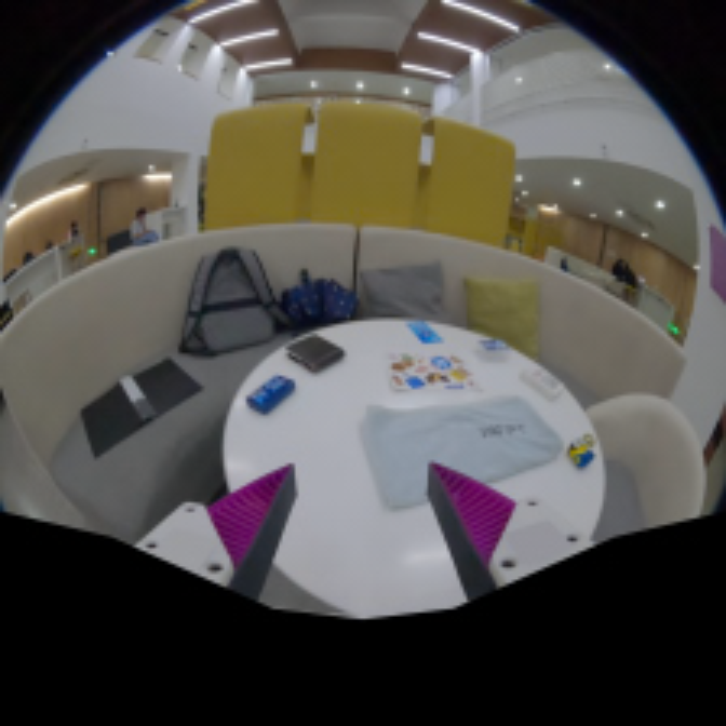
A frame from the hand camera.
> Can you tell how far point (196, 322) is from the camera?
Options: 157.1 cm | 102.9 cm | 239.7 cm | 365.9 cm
102.9 cm
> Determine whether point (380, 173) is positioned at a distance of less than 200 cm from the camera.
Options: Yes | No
Yes
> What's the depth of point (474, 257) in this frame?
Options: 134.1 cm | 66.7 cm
134.1 cm
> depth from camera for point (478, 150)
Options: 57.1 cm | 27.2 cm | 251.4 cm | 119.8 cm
119.8 cm
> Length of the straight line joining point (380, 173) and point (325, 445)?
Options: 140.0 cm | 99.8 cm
140.0 cm
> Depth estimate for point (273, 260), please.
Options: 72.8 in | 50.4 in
50.4 in
